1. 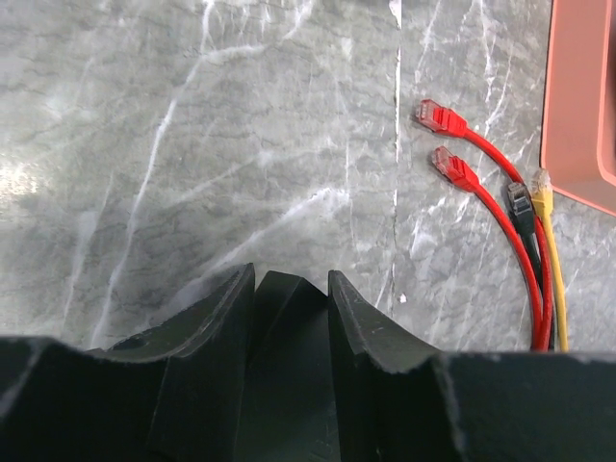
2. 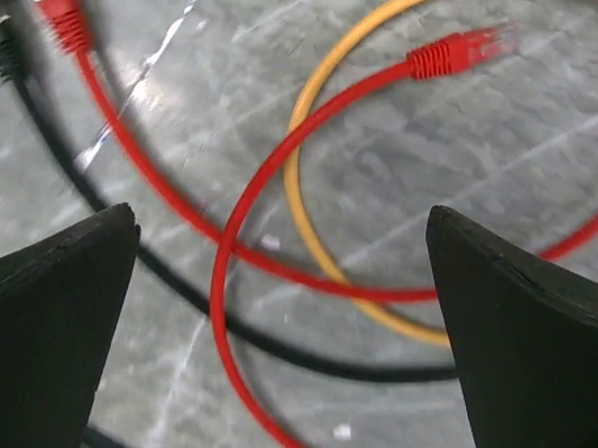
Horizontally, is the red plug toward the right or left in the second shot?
right
